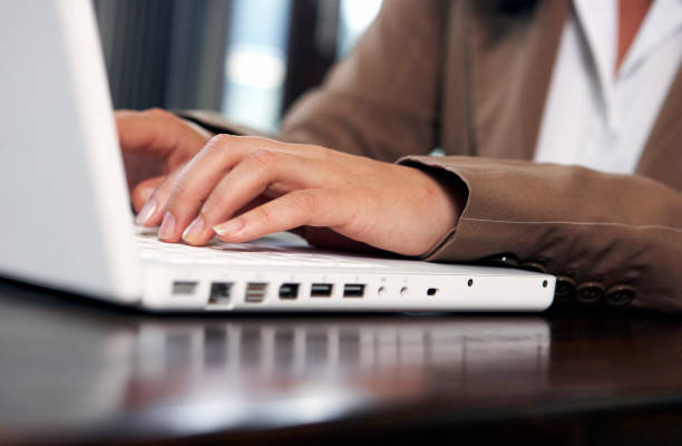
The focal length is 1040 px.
Prompt: camera to the laptop keyboard distance pls
Response: 21.8 inches

